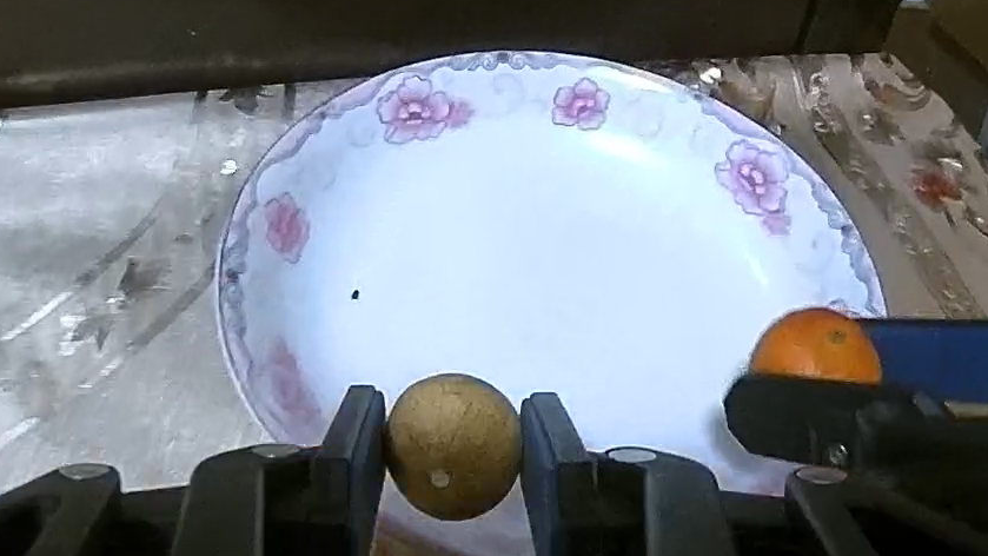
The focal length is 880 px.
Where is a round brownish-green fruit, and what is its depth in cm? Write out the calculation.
Position in the image: (455, 438)
Opposite edges: (453, 374), (453, 520)
Size in pixels = 520 - 374 = 146 px
Actual size ≈ 2.3 cm
Depth = focal length · actual size / size in pixels = 880 · 2.3 / 146 = 13.9 cm
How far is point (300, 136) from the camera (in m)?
0.257
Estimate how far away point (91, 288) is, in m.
0.247
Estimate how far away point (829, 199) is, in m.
0.250
